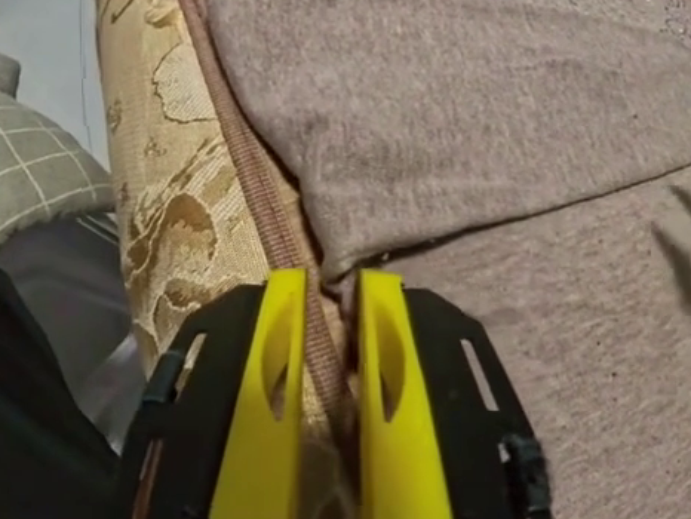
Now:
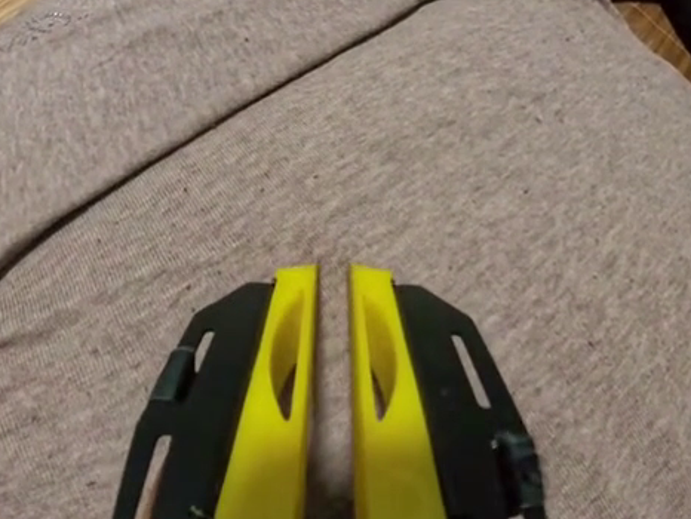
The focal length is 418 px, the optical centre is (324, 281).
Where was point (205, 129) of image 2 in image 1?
[613, 190]
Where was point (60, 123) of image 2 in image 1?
[495, 113]
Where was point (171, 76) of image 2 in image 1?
[585, 120]
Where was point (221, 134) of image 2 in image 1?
[621, 200]
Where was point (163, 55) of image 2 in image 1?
[577, 93]
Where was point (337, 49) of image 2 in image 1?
[690, 161]
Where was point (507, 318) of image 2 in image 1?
out of view
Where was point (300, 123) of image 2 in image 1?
[666, 219]
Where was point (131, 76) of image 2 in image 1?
[554, 99]
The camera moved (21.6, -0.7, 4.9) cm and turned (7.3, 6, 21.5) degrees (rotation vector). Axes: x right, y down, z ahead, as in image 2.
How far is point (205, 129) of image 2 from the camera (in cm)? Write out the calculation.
Match in image 1: (613, 190)
Lens distortion: too large to triangulate
Depth ≈ 23.3 cm
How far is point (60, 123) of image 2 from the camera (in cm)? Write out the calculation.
Match in image 1: (495, 113)
Lens distortion: too large to triangulate
Depth ≈ 22.8 cm
